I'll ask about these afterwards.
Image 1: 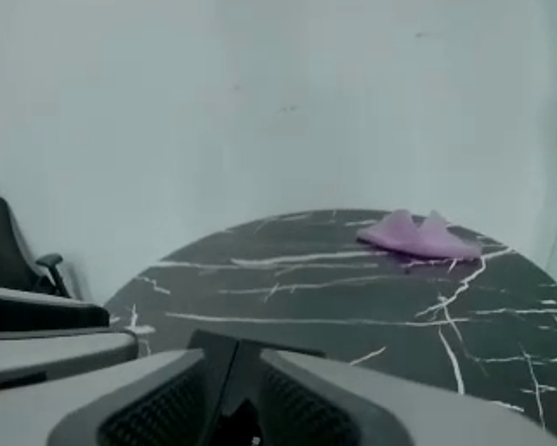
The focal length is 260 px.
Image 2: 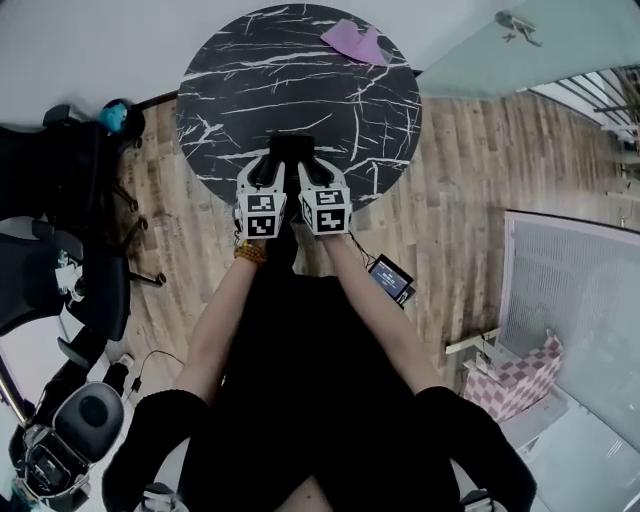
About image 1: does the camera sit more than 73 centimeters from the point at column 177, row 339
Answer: No
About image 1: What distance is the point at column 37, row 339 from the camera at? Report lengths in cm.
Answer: The point at column 37, row 339 sits about 7.0 centimeters away.
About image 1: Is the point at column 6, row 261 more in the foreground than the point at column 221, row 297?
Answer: No
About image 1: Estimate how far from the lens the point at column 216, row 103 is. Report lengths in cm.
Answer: It's 66.6 centimeters away.
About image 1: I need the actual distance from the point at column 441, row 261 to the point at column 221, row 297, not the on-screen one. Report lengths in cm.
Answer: I get 39.2 centimeters.
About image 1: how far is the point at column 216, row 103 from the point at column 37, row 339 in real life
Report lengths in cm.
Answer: Approximately 71.0 centimeters.
